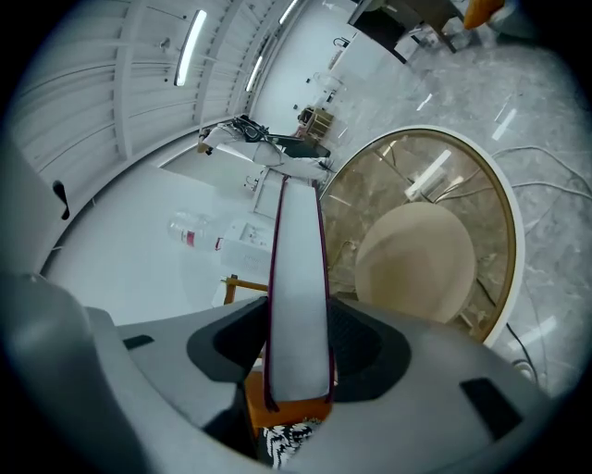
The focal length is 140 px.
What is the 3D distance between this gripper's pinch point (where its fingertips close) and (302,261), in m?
0.033

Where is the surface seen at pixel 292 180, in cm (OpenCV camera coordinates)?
(-6.5, -71.6, 178.1)

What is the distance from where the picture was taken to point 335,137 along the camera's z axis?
7.178 ft

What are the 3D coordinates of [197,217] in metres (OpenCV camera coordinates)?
(-0.789, -0.133, 0.960)

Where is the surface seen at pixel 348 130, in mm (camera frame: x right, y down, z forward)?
(757, -1555, 1741)

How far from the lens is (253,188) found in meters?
1.967

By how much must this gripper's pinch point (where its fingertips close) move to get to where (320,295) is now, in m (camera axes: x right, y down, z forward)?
(0.024, -0.007, -0.009)

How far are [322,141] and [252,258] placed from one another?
10.785ft

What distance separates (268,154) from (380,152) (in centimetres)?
146.2

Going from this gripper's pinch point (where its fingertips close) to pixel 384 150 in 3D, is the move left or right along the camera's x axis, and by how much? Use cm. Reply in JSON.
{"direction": "right", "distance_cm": 25.6}

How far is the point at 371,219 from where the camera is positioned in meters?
0.555

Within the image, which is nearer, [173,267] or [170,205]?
[173,267]

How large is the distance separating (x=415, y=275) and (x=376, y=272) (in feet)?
0.518

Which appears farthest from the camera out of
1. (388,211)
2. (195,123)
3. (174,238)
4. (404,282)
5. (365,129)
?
(195,123)

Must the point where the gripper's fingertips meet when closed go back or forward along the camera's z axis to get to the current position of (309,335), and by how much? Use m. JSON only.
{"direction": "back", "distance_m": 0.023}

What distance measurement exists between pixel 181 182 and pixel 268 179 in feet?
4.319

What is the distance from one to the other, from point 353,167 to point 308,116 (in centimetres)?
384.7

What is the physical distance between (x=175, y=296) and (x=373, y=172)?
1.531 metres

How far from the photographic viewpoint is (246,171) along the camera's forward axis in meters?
2.762

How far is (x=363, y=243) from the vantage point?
0.595m

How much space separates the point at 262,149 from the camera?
1452 millimetres

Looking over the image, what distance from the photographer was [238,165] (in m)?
2.800

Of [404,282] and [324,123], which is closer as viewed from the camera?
[404,282]

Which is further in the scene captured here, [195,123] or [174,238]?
[195,123]

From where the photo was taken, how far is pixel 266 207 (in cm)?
174.9

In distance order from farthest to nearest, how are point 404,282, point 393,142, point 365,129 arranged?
1. point 365,129
2. point 404,282
3. point 393,142

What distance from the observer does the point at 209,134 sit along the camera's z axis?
3.960 feet
